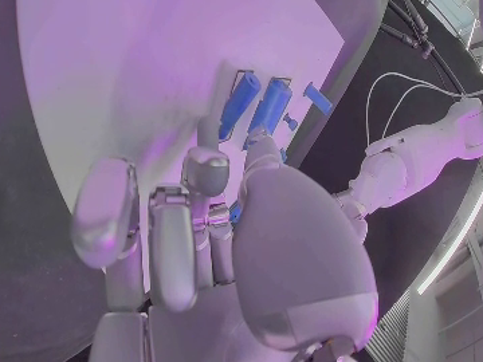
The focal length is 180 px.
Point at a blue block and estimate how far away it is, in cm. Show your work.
Pixel: (274, 103)
Opposite edges: (259, 103), (281, 115)
Span in the image = √((281 - 259)² + (115 - 103)²) = 25 px
Physical span ≈ 2.3 cm
Distance from the camera = focal length × physical span / span in the image = 180 × 2.3 / 25 = 16.6 cm
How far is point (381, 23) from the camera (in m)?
0.467
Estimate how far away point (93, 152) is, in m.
0.079
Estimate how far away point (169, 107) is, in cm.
10.5
